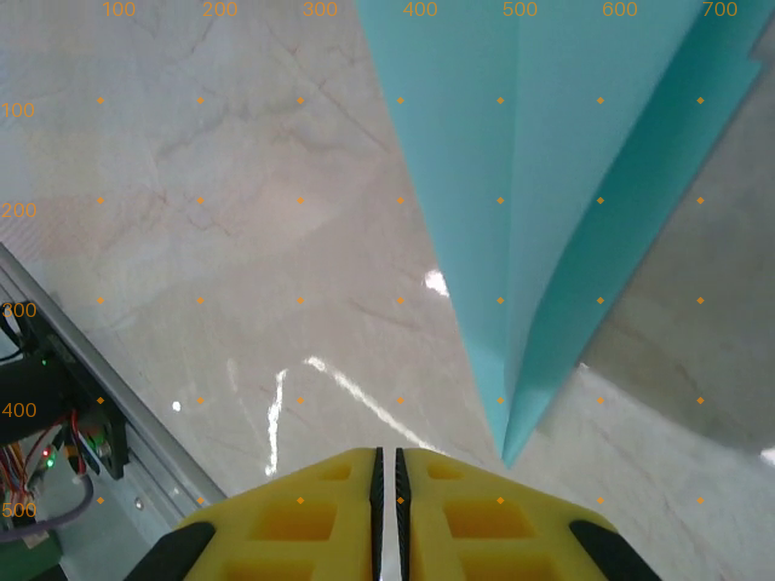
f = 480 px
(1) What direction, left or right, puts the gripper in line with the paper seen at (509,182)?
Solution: Right
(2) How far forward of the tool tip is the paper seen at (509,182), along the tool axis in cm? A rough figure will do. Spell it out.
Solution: Four centimetres
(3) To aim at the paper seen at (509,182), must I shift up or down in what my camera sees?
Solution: Up
